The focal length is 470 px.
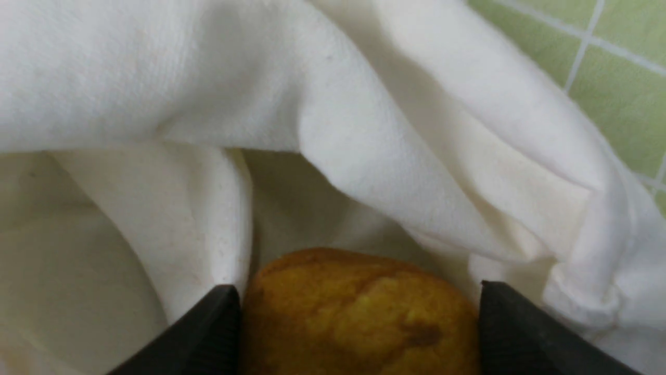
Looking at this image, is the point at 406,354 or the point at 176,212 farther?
the point at 176,212

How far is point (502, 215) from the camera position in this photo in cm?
13.0

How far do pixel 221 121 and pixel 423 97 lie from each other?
0.057 metres

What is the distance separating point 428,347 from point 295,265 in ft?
0.112

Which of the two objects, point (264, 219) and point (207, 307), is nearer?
point (207, 307)

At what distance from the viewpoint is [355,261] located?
111 mm

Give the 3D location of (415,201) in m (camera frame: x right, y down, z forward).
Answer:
(0.021, 0.002, 0.119)

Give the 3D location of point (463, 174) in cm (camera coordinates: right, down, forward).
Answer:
(3.7, -0.5, 13.2)

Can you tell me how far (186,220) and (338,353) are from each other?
6.5cm

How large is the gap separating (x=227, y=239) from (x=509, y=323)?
76mm

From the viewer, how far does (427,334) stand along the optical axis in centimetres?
10.1

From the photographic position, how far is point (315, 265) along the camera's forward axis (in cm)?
10.8

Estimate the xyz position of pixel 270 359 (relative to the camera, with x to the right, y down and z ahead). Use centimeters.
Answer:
(-1.3, 3.5, 10.0)

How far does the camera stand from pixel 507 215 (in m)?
0.129

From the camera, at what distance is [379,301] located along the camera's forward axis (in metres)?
0.100

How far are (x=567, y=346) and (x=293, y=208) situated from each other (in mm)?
90

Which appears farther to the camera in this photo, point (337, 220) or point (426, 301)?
point (337, 220)

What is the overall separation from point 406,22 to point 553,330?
0.085 metres

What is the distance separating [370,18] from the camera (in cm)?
13.2

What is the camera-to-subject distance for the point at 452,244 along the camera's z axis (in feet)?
0.422

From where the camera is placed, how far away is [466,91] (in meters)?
0.126
